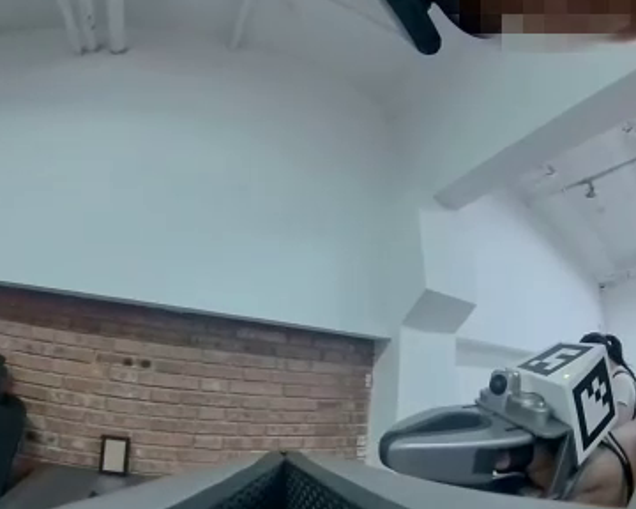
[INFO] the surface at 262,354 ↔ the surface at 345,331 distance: 38 cm
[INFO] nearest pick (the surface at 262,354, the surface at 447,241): the surface at 262,354
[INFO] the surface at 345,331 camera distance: 114 cm
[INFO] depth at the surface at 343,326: 115 cm
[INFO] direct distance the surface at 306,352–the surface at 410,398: 54 cm
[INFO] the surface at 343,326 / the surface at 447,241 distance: 70 cm
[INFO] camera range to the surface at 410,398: 110 cm
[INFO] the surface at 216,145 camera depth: 120 cm
